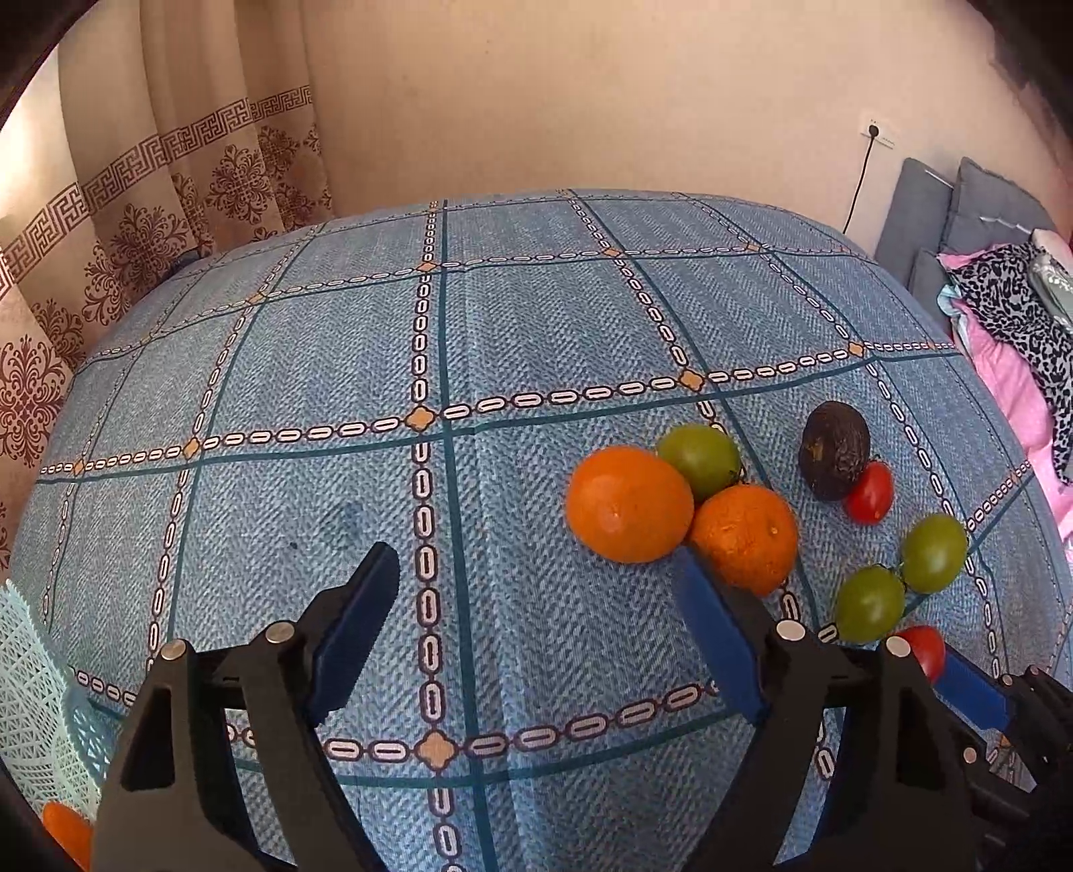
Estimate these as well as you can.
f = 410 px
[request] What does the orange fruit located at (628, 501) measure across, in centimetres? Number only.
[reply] 4.1
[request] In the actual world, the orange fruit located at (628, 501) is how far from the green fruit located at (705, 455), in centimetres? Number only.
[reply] 3.8
